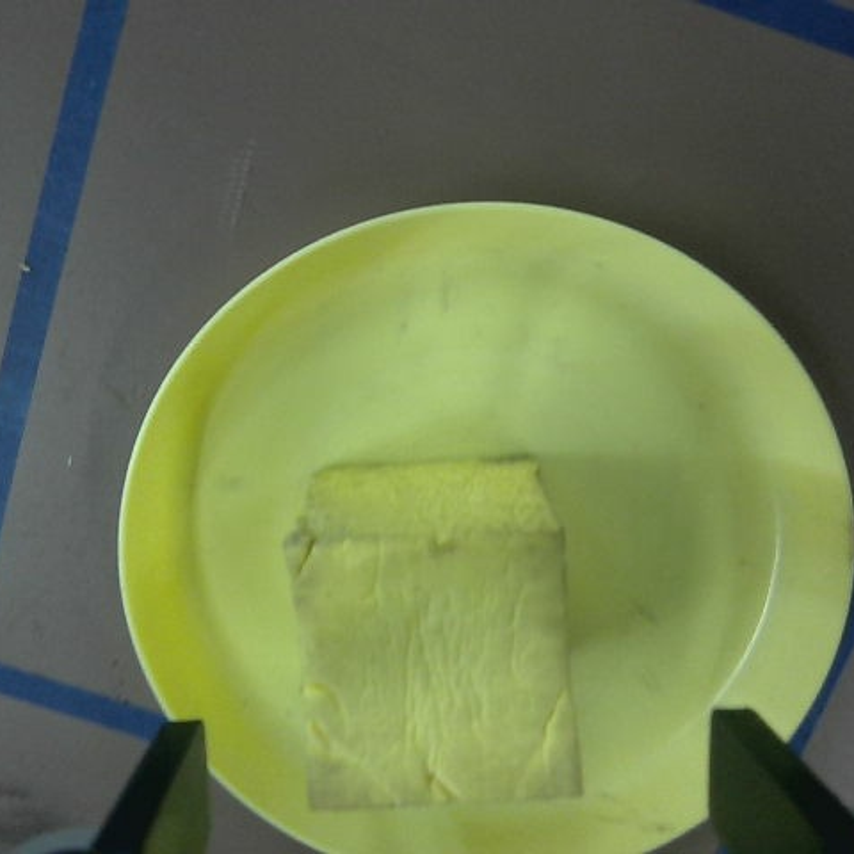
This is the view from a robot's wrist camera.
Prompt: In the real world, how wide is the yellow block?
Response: 0.053m.

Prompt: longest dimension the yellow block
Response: 0.080m.

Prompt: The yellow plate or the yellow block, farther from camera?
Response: The yellow plate.

